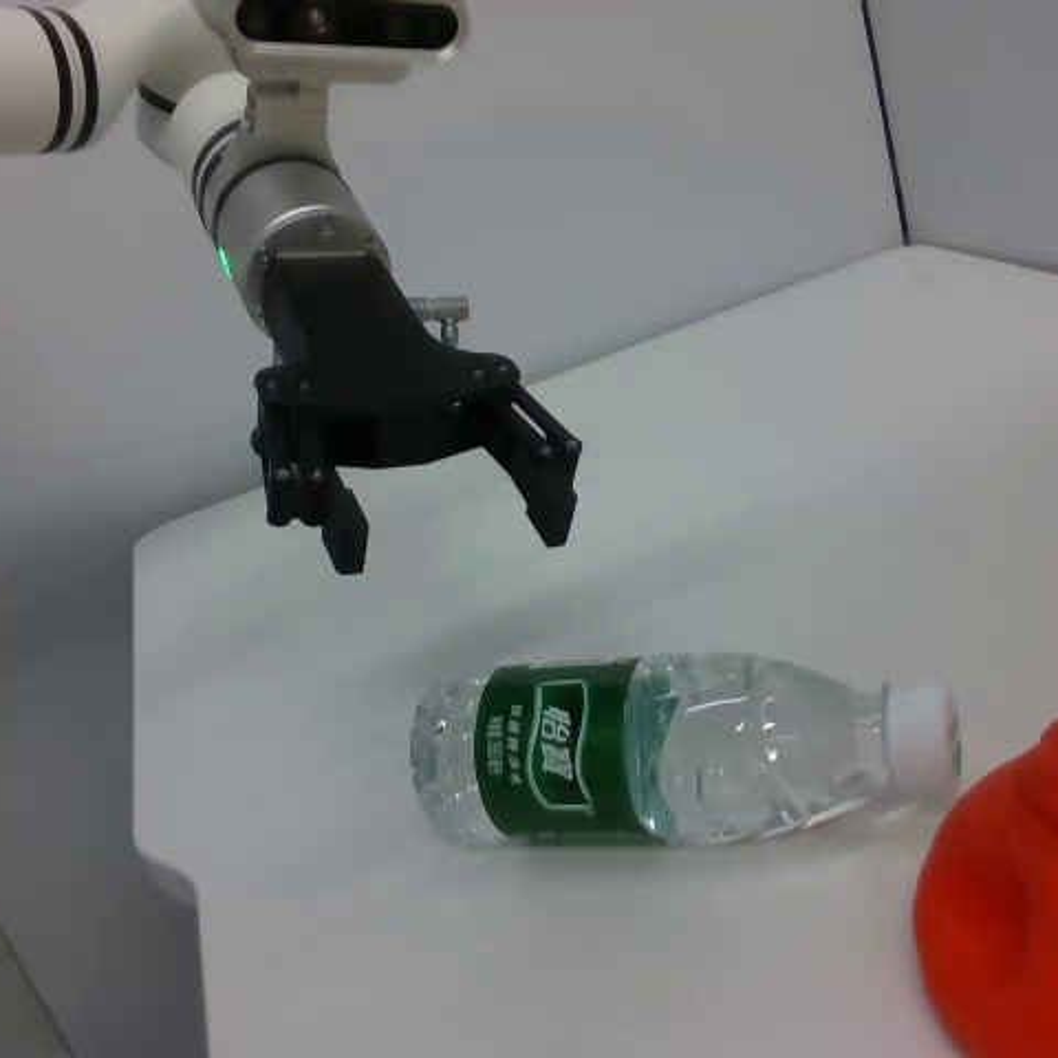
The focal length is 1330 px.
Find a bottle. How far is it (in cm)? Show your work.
Position in the image: (666, 748)
Opposite edges: (411, 760), (957, 740)
Size in the image = √((957 − 411)² + (760 − 740)²) = 546 px
Real size ≈ 18.0 cm
Distance = focal length × real size ÷ size in the image = 1330 × 18.0 ÷ 546 = 43.8 cm
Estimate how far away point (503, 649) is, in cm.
60.5
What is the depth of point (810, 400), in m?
0.77
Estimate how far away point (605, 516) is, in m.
0.71
